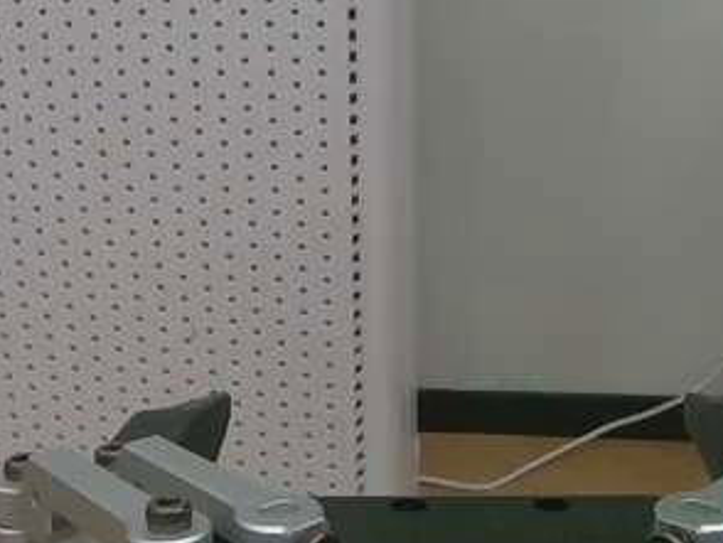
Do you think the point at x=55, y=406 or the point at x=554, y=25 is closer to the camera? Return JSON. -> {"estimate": "point at x=55, y=406"}
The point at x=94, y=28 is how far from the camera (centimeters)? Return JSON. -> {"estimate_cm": 62.8}
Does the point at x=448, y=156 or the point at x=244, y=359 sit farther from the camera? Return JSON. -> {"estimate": "point at x=448, y=156"}
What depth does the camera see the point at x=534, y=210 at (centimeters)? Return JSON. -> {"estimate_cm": 116.5}
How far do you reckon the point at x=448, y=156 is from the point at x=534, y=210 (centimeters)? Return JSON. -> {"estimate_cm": 12.4}
